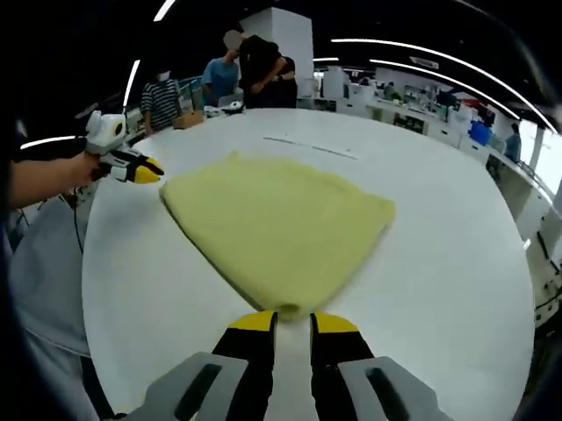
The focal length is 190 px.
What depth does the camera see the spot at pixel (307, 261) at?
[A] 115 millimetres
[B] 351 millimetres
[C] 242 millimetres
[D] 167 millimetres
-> D
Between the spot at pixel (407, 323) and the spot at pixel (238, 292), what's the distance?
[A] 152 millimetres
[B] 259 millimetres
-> A
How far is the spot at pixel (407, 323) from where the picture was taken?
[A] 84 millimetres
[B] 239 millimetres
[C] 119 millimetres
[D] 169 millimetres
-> C
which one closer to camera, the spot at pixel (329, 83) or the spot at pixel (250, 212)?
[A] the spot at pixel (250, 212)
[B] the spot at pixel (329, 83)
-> A
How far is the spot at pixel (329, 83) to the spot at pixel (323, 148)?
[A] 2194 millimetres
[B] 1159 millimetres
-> A
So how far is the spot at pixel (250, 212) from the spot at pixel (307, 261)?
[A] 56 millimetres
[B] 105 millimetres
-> B
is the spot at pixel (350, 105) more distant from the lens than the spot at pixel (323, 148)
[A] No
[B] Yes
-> B
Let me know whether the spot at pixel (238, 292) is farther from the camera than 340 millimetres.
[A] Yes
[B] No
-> B
